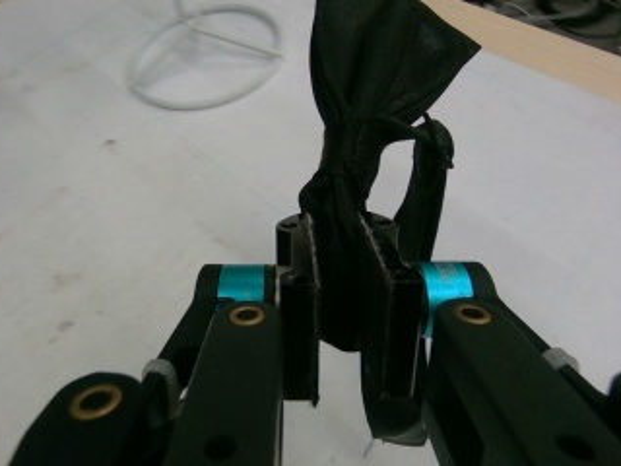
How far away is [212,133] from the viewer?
0.31 meters

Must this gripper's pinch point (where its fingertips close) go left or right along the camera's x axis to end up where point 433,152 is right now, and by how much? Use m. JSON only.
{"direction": "right", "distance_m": 0.024}

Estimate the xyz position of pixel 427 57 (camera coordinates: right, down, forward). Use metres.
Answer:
(0.026, -0.039, 0.094)

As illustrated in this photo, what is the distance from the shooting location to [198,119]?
316 millimetres

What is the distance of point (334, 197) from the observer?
8.5 centimetres

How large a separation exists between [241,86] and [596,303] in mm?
273

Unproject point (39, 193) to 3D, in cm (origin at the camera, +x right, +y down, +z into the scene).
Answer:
(-19.5, -2.9, 29.3)

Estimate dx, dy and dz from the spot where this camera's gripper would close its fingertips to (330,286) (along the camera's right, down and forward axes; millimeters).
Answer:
(1, 5, -25)

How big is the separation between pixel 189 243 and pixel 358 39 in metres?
0.19

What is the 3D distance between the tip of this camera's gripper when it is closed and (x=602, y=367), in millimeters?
166

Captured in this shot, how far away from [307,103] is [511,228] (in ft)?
0.54

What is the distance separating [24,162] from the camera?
312 mm

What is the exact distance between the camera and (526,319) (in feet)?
0.70

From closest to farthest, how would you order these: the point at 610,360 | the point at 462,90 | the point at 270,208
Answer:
1. the point at 610,360
2. the point at 270,208
3. the point at 462,90

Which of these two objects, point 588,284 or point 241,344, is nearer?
point 241,344

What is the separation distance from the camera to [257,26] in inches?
14.54

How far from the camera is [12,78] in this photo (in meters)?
0.37

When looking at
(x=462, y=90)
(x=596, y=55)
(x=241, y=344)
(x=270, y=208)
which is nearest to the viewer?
(x=241, y=344)

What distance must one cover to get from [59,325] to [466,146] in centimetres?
27.2

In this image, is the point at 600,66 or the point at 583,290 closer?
the point at 583,290

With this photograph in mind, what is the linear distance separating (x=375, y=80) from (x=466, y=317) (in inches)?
2.03

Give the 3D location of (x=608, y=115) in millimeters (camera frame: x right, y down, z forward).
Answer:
(189, -75, 277)

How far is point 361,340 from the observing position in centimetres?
8.9

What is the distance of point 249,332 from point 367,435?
0.508ft

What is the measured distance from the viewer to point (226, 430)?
4.7 cm

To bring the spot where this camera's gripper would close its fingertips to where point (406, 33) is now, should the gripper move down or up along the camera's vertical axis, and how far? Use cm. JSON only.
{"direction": "up", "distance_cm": 5.0}

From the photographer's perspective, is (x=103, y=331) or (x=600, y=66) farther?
(x=600, y=66)
